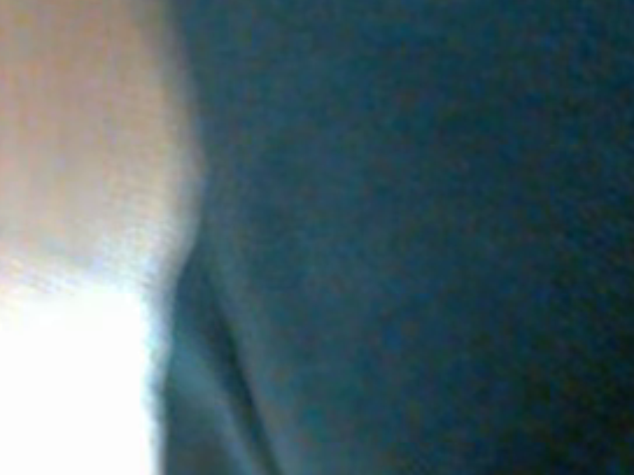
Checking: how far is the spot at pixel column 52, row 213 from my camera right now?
~287 millimeters
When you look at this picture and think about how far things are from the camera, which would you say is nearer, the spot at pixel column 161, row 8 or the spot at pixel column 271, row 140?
the spot at pixel column 271, row 140
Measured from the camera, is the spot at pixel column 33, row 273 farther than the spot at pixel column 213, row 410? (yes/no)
yes
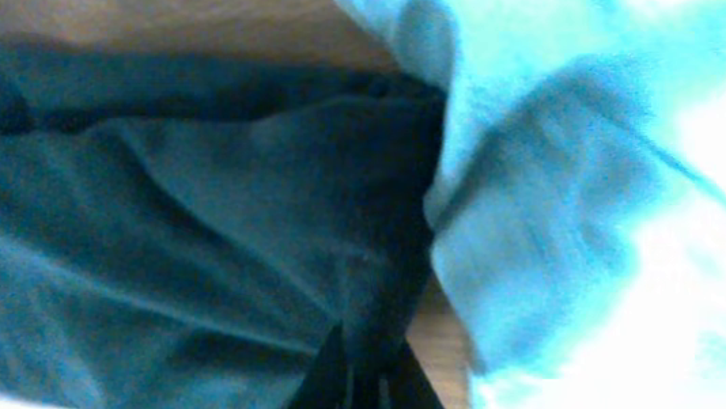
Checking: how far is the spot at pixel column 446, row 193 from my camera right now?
~90 millimeters
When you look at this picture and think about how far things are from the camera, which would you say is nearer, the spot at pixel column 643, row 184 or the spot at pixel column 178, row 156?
the spot at pixel column 643, row 184
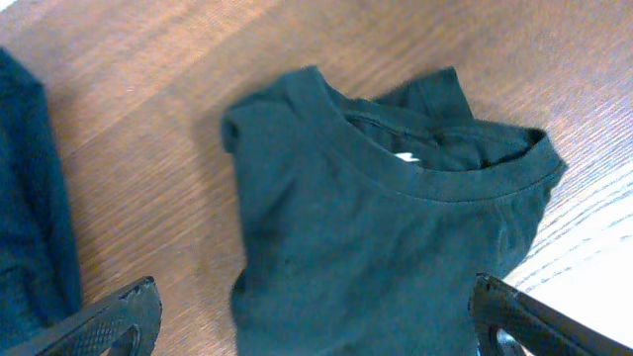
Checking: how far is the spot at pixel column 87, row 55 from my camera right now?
~252 millimeters
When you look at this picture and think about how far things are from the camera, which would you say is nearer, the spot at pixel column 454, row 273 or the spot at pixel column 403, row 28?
the spot at pixel column 454, row 273
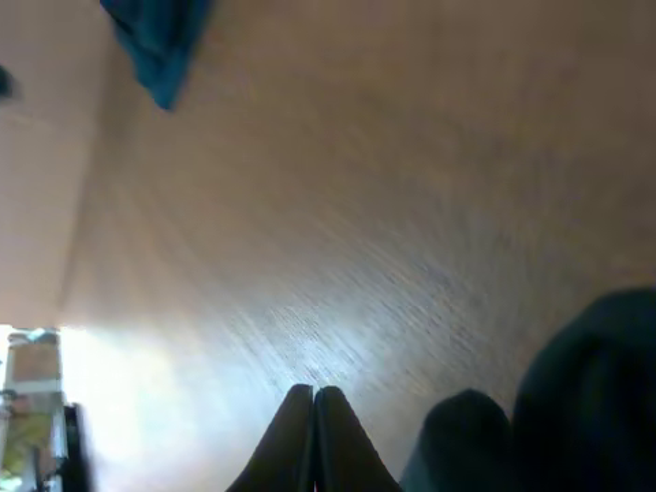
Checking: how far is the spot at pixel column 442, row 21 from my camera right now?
~152 millimeters
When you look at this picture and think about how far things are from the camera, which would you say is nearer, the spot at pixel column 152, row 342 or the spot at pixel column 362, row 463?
the spot at pixel column 362, row 463
